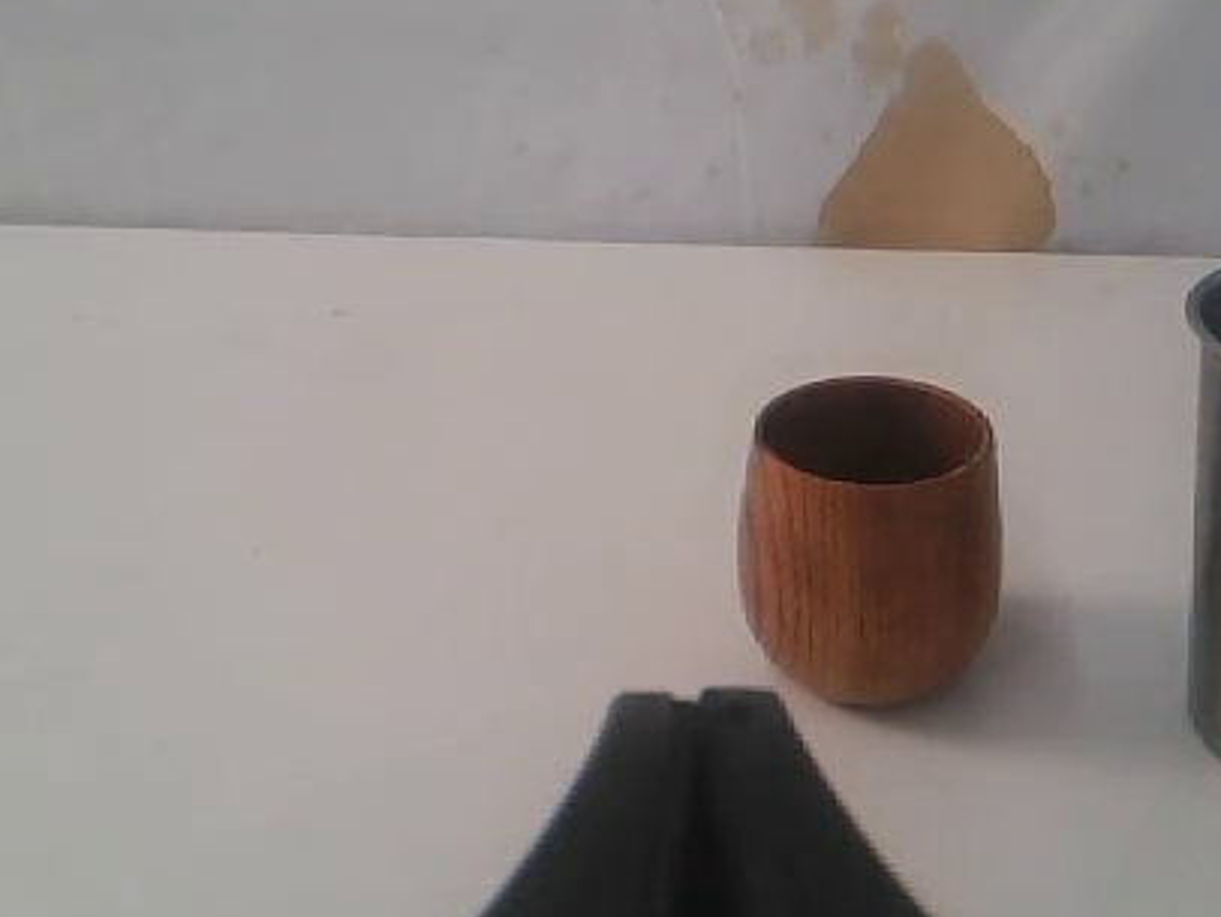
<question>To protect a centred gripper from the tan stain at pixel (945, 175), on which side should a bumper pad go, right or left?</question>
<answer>right</answer>
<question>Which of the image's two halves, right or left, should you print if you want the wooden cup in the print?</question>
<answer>right</answer>
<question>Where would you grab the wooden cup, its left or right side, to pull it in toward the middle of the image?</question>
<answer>left</answer>
